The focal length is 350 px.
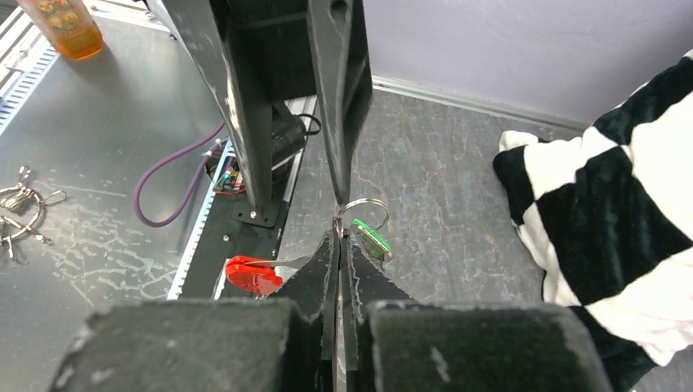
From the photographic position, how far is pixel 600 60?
2.117 feet

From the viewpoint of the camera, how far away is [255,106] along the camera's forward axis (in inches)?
6.70

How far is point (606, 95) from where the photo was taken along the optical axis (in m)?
0.709

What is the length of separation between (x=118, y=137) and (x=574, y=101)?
0.875 meters

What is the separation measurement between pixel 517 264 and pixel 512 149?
196mm

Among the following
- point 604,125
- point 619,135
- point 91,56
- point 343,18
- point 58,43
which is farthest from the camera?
point 91,56

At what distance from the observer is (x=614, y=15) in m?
0.572

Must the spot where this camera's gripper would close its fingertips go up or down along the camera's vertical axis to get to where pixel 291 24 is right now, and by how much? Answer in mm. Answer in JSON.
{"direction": "up", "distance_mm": 100}

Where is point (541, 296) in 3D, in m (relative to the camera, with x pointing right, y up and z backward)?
(0.310, -0.156, -0.553)

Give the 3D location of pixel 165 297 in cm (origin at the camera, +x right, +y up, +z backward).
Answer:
(-24.6, -13.8, -48.1)

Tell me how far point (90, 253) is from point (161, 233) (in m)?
0.095

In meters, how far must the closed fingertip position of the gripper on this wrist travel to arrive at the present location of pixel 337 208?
0.423

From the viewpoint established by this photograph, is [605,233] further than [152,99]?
No

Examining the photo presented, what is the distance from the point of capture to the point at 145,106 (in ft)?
1.987

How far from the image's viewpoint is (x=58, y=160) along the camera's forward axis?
1.784ft

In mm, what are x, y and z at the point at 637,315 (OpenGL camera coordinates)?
(368, -149, -441)

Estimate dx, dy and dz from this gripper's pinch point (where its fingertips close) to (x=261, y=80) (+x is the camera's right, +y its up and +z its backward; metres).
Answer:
(-0.044, 0.080, -0.041)

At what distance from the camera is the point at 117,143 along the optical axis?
22.40 inches

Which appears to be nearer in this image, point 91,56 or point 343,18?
point 343,18

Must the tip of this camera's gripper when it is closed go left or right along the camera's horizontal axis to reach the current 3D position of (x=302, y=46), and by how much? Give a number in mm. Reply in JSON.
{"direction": "left", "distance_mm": 20}

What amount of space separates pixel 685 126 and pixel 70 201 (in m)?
0.830

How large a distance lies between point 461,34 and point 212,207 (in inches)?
21.13

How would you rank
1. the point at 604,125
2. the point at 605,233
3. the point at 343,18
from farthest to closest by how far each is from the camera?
1. the point at 604,125
2. the point at 605,233
3. the point at 343,18

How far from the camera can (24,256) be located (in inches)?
18.88

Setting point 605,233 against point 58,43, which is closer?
point 605,233

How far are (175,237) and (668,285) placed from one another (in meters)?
0.646

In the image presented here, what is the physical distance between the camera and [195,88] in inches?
24.98
